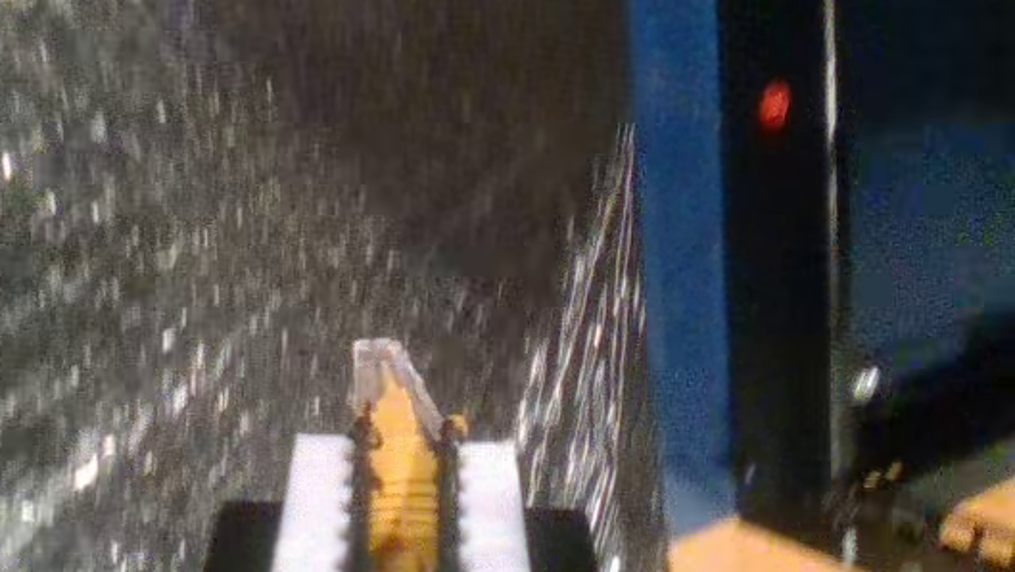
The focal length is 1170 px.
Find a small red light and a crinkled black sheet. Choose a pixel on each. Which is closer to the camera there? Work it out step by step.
Small red light: pixel (774, 104), depth ≈ 36.5 cm
Crinkled black sheet: pixel (206, 70), depth ≈ 24.7 cm
Compare the depths: 24.7 < 36.5
Closer: crinkled black sheet
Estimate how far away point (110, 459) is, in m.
0.242
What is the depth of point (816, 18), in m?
0.352
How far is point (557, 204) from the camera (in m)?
0.305
